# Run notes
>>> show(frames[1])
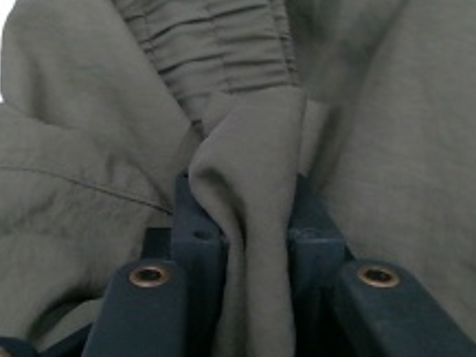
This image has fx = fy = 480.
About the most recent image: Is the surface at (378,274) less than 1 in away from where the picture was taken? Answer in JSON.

{"result": false}

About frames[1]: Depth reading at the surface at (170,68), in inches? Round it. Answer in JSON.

{"result_in": 5}

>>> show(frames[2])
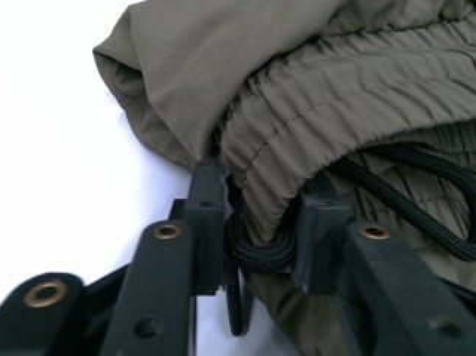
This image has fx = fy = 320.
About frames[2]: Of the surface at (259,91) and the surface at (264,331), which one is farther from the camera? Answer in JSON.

{"result": "surface at (264,331)"}

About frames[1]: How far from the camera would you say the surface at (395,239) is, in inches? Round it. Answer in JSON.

{"result_in": 4}

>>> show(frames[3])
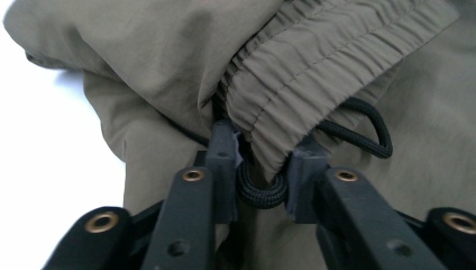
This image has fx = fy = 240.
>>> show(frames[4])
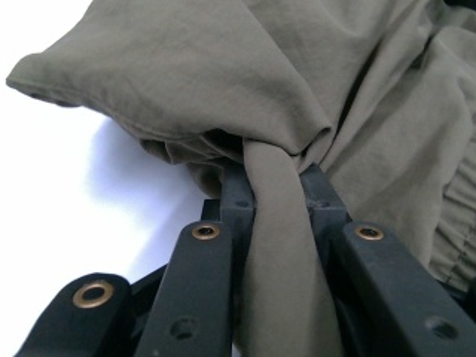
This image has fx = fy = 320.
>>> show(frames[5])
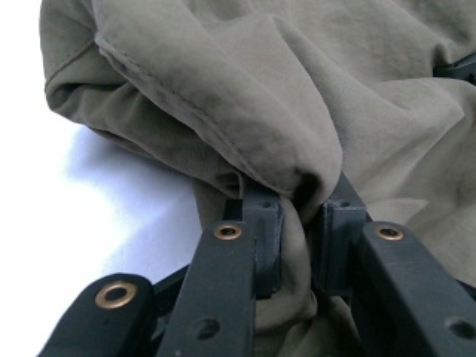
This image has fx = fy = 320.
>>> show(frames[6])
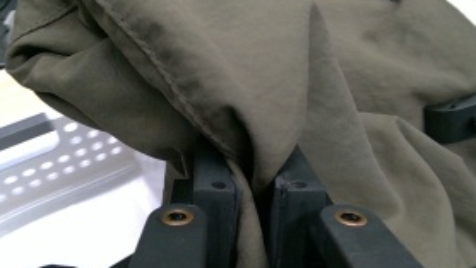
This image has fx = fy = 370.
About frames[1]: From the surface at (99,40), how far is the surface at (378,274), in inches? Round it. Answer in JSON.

{"result_in": 3}

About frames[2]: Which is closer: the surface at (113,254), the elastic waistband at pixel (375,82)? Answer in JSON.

{"result": "elastic waistband at pixel (375,82)"}

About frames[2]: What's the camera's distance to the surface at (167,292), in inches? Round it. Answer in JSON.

{"result_in": 2}

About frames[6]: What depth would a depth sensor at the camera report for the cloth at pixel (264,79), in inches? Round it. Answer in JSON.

{"result_in": 4}

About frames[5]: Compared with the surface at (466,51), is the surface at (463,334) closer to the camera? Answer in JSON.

{"result": true}

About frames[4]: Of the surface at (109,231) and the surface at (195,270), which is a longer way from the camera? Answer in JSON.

{"result": "surface at (109,231)"}

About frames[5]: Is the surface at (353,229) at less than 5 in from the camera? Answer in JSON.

{"result": true}

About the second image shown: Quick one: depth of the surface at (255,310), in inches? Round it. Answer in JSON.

{"result_in": 6}

